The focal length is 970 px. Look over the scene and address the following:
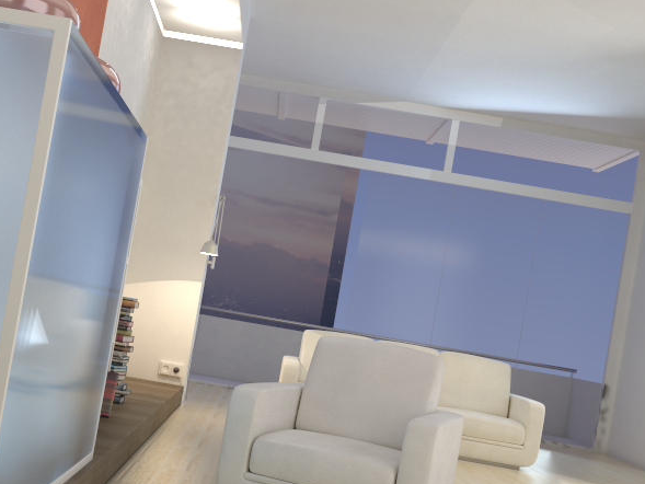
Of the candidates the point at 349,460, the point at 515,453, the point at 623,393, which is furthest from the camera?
the point at 623,393

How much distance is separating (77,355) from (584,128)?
9.00 metres

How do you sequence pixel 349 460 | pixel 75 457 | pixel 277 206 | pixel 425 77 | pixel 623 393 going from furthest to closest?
pixel 277 206 → pixel 623 393 → pixel 425 77 → pixel 349 460 → pixel 75 457

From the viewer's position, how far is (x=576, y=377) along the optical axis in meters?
11.2

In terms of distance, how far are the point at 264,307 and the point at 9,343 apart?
48.8 ft

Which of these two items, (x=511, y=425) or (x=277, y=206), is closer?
(x=511, y=425)

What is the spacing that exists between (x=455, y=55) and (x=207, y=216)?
2.80 metres

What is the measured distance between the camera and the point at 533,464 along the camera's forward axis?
860cm

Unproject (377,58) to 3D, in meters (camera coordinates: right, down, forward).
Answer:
(0.53, -1.81, 9.76)

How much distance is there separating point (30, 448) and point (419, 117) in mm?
9286

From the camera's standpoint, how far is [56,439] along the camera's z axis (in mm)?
3176

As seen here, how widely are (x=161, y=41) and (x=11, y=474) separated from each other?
6.44m

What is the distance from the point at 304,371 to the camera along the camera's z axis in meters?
8.45

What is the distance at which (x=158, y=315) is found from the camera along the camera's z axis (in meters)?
8.42

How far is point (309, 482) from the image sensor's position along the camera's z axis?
4.05 m

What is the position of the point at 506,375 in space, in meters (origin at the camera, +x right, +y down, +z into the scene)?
(1.61, 1.17, 8.65)

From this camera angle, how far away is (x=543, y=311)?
11.3m

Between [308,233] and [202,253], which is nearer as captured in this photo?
[202,253]

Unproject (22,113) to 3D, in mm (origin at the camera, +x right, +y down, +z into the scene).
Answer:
(-770, -331, 2461)

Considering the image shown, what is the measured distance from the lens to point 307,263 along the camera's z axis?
1788 cm

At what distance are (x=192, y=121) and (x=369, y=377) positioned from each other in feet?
14.7

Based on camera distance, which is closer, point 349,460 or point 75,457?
point 75,457

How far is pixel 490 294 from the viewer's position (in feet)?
36.9
